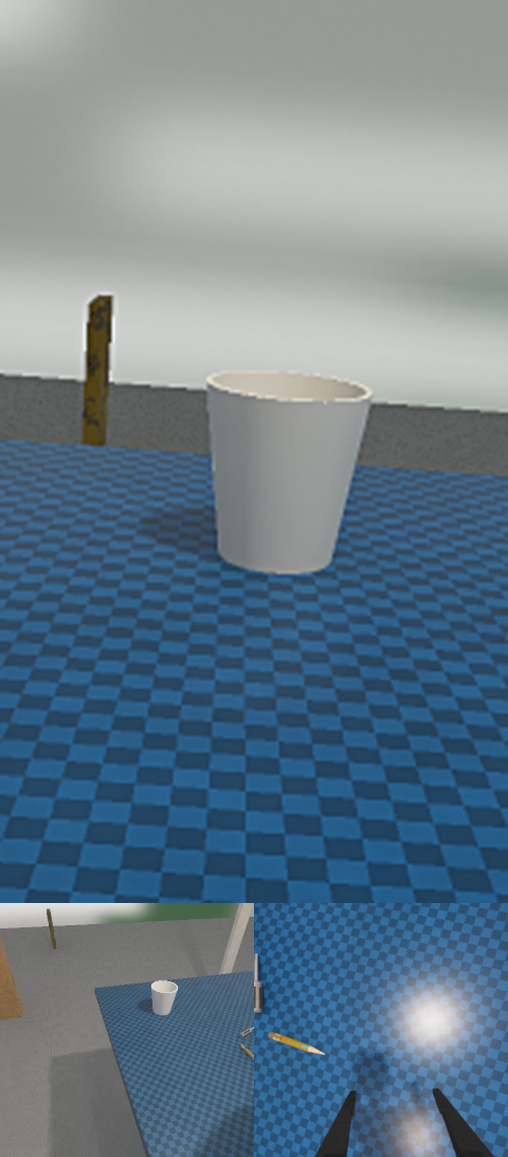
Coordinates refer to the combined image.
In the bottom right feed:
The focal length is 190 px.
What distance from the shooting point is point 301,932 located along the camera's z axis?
0.281 m

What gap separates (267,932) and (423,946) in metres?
0.242

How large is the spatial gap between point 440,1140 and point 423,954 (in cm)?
24.3

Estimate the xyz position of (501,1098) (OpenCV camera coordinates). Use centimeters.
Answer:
(14.6, 8.4, 23.2)

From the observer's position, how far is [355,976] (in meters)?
0.265

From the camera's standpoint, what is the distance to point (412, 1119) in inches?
9.60

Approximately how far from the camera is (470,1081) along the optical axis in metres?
0.237

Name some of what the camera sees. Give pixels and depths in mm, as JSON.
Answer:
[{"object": "pen", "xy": [293, 1042], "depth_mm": 261}, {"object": "screwdriver", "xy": [255, 990], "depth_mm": 268}]

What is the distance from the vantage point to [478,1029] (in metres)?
0.240

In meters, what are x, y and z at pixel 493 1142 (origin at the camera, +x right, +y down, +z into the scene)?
(0.136, 0.136, 0.230)

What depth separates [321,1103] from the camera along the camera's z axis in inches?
10.27

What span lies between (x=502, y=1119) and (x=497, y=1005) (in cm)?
14.0

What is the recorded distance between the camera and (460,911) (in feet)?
0.824

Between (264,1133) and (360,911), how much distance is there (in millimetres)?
354

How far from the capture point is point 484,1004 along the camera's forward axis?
0.789 ft
